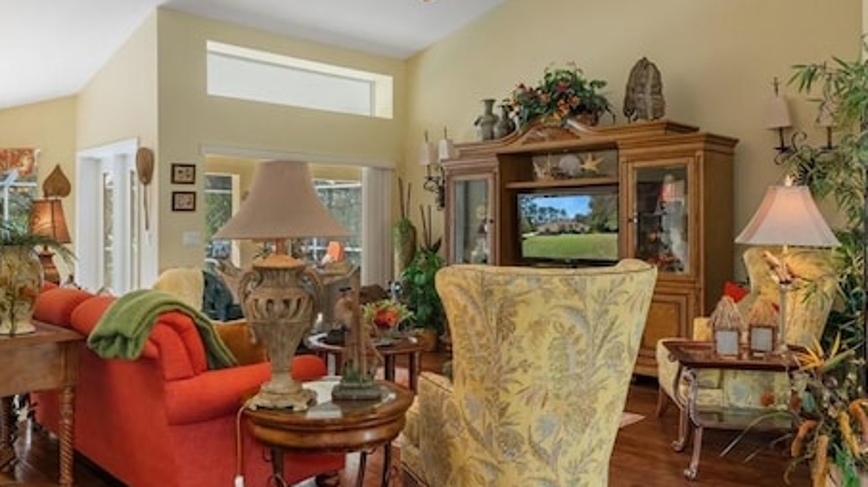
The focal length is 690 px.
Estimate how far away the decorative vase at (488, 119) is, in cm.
627.0
